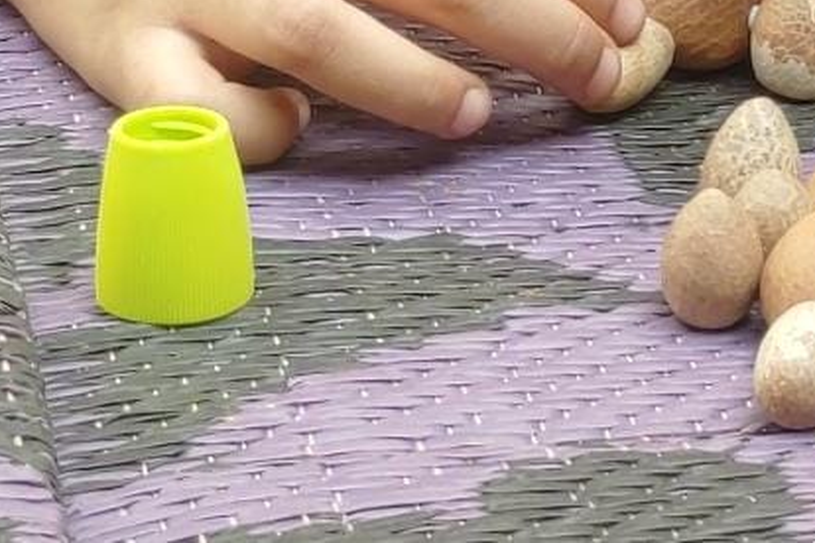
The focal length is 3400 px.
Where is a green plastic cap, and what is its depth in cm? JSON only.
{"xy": [174, 221], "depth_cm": 59.1}
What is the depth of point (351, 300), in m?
0.61
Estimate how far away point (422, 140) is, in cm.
67.2
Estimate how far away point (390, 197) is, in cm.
64.9
